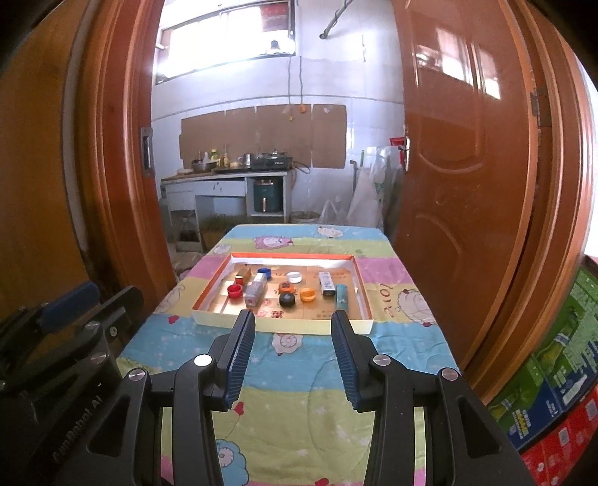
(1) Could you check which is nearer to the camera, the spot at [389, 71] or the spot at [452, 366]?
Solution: the spot at [452, 366]
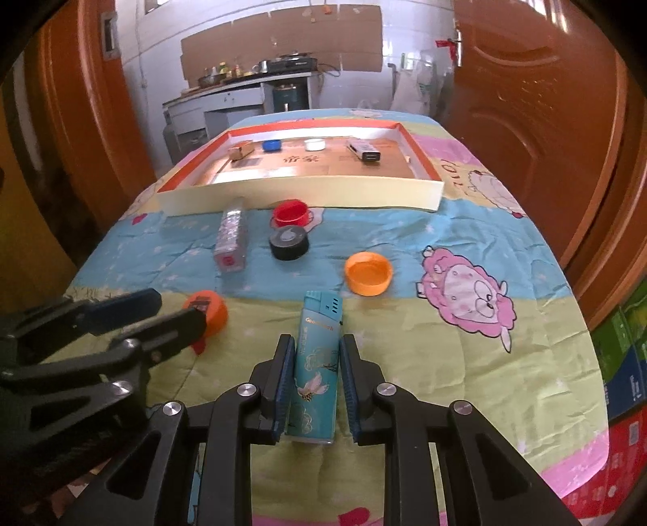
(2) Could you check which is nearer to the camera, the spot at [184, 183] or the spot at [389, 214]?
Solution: the spot at [389, 214]
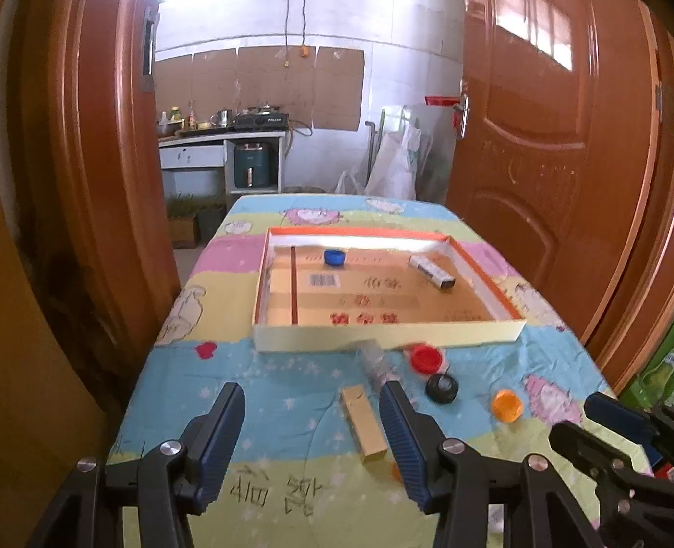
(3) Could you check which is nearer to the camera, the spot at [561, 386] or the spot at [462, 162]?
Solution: the spot at [561, 386]
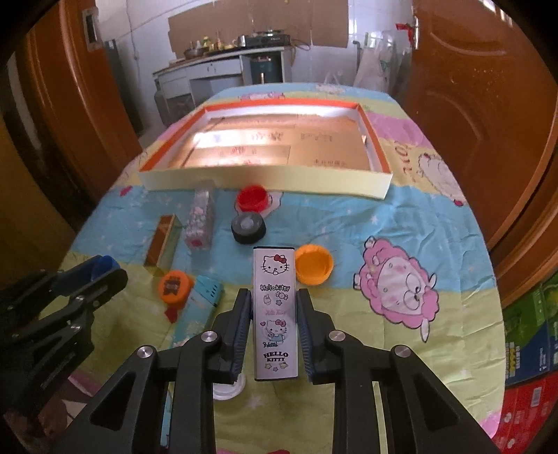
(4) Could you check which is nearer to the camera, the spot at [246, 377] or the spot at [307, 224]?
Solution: the spot at [246, 377]
